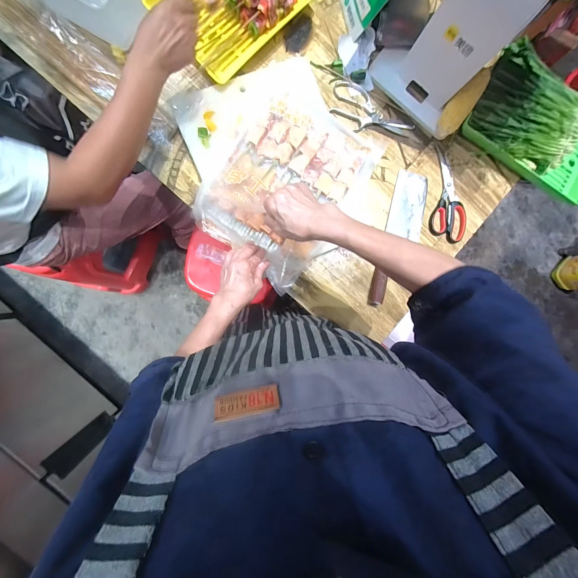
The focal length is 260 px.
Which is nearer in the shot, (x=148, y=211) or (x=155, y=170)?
(x=155, y=170)

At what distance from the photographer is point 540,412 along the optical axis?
0.168 m

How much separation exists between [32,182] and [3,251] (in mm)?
278

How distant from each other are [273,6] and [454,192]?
0.523 meters

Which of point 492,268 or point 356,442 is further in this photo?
point 492,268

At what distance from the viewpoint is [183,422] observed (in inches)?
8.22

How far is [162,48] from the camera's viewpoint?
1.244 ft

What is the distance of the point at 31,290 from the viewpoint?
3.527 feet

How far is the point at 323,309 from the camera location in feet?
1.912

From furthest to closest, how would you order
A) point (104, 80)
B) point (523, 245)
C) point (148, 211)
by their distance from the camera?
1. point (523, 245)
2. point (148, 211)
3. point (104, 80)

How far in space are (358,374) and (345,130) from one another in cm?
51.9

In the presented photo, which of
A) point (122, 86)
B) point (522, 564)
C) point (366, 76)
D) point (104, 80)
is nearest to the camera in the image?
point (522, 564)

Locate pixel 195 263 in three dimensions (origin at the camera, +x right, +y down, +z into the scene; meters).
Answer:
(-0.271, -0.073, 0.742)

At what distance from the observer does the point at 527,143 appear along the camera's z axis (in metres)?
0.527

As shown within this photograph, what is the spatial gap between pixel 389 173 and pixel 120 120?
51.6 cm

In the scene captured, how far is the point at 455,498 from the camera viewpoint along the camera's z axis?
0.141 m

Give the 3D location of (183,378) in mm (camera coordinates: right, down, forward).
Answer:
(-104, 88, 253)

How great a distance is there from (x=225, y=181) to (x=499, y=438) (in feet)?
1.615

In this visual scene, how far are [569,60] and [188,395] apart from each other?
1.959 meters

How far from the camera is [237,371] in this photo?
0.238 meters

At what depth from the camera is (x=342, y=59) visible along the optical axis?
1.813 feet

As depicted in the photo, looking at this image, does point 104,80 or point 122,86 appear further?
point 104,80

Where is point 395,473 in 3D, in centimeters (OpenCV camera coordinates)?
(6.3, 11.0, 15.4)
